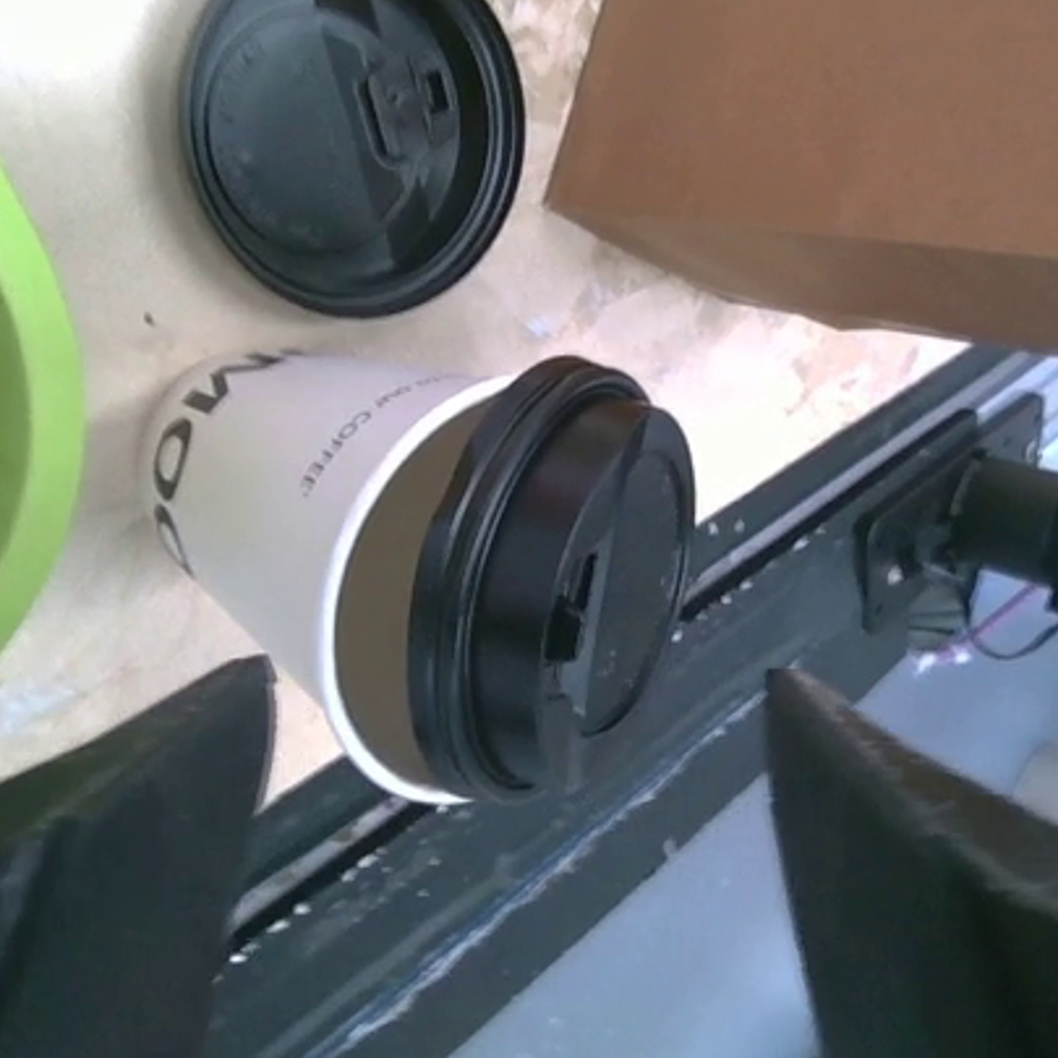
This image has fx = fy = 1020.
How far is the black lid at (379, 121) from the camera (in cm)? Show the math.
Actual size ≈ 8.8 cm
Edge pixels: (184, 121), (523, 121)
Size in pixels = 523 − 184 = 339 px
Distance from the camera = focal length × actual size / size in pixels = 1020 × 8.8 / 339 = 26.5 cm
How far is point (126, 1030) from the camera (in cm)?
9.6
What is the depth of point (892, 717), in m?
0.60
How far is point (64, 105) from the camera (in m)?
0.22
